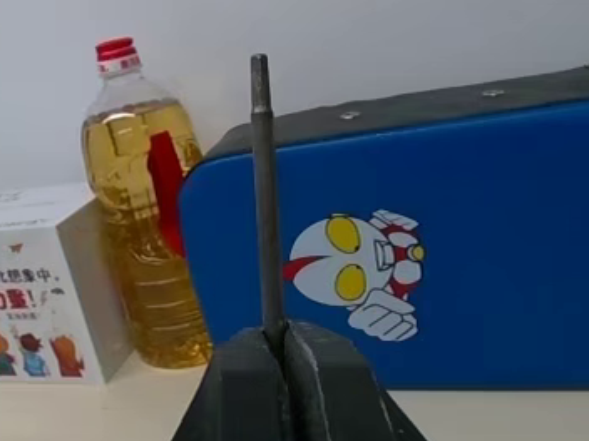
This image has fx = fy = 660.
camera depth of the surface at (564,279): 42.9 cm
the surface at (312,207) depth estimate: 45.2 cm
the surface at (109,363) camera depth: 55.5 cm
the surface at (226,435) vs the surface at (357,266) nearer camera: The surface at (226,435)
the surface at (372,343) observed depth: 47.4 cm
the surface at (569,264) range from camera: 42.6 cm
range the surface at (564,279) to the surface at (357,266): 12.8 cm
the surface at (109,363) ↔ the surface at (569,264) distance: 36.8 cm
